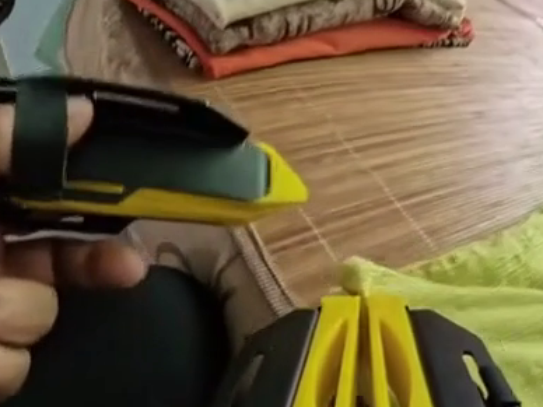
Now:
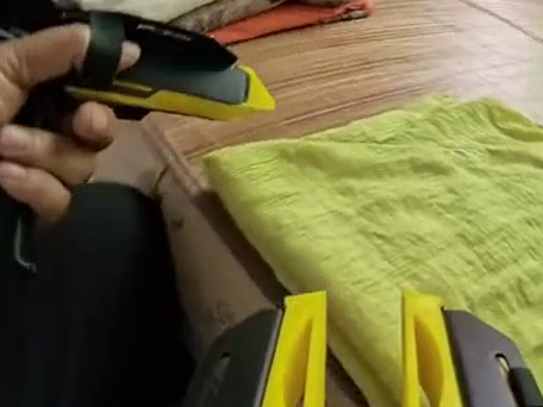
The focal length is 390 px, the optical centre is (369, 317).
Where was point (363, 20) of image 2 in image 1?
[465, 51]
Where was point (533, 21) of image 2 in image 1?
out of view
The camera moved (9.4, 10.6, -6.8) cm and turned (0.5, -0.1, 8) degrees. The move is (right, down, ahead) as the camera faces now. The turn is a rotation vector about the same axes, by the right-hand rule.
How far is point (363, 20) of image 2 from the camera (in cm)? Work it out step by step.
In image 1: (465, 51)
Lens distortion: too large to triangulate
Estimated depth ~ 54.6 cm
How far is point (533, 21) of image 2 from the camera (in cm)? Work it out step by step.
In image 1: out of view, so can't triangulate
Estimated depth ~ 75.2 cm
